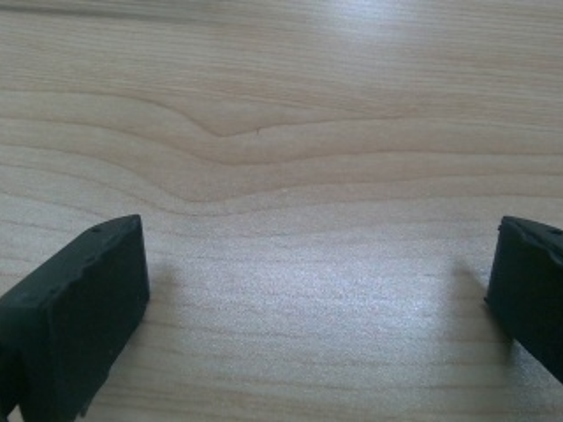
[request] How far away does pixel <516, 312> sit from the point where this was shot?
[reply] About 0.080 meters.
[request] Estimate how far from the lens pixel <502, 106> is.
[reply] About 0.132 meters.
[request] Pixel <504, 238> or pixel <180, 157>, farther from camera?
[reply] Pixel <180, 157>.
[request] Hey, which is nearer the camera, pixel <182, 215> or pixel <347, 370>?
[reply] Pixel <347, 370>.
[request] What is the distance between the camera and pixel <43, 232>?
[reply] About 0.113 meters.
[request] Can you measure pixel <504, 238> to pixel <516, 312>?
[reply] About 0.016 meters.
